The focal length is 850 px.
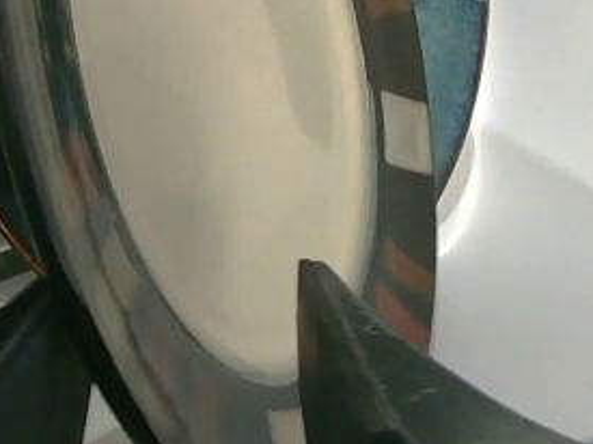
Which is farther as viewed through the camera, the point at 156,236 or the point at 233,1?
the point at 233,1

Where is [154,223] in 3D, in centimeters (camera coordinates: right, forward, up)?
(-2.8, 16.4, 0.0)

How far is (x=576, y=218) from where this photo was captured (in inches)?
13.55

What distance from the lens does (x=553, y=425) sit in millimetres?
267

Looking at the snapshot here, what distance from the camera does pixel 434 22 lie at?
302 mm

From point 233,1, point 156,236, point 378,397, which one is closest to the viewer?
point 378,397

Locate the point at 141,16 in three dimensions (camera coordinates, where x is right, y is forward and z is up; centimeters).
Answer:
(-3.0, 16.1, 4.0)

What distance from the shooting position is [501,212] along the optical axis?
1.195 feet

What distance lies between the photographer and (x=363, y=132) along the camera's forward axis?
24.8 cm

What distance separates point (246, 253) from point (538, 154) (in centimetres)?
19.7

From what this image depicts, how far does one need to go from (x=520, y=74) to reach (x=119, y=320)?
0.26m

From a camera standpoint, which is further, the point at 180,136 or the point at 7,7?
the point at 180,136

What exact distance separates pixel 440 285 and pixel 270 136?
163 mm

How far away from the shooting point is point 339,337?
105mm

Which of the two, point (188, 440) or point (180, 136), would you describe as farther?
point (180, 136)

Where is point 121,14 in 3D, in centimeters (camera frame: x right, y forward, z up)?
(-3.3, 15.6, 3.9)

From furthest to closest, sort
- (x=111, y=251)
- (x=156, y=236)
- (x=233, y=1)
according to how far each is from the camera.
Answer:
1. (x=233, y=1)
2. (x=156, y=236)
3. (x=111, y=251)

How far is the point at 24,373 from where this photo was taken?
0.300 feet

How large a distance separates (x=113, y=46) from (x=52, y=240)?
5.8 centimetres

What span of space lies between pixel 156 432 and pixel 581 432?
17.8cm

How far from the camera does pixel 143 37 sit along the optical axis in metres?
0.16

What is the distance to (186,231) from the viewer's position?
0.567 feet

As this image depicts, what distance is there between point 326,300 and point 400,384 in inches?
1.18
